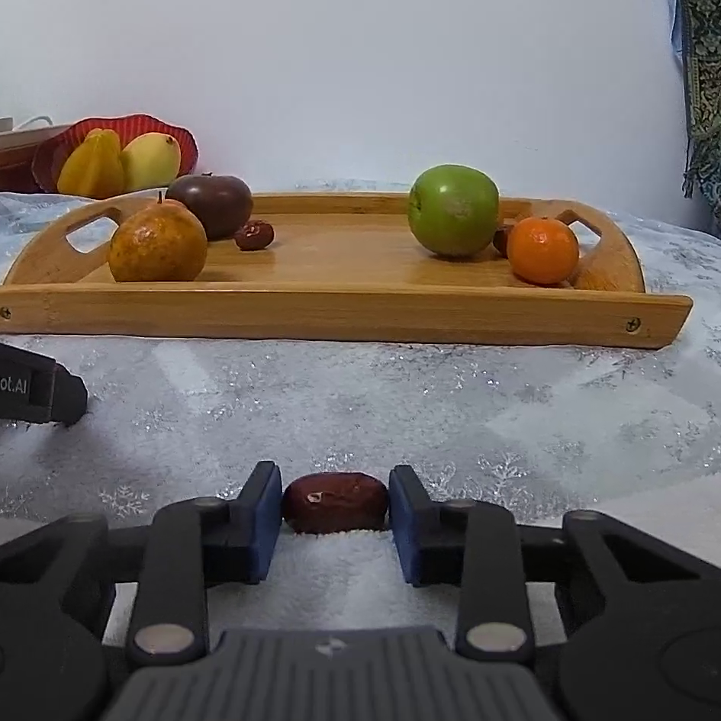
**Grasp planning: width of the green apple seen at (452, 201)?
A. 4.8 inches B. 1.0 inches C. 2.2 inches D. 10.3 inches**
C. 2.2 inches

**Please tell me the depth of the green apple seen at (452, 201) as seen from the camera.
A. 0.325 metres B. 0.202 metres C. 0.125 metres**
A. 0.325 metres

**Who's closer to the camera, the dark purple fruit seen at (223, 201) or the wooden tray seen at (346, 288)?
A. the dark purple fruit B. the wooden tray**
B. the wooden tray

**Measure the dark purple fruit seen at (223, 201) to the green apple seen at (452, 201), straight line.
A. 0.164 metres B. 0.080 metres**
A. 0.164 metres

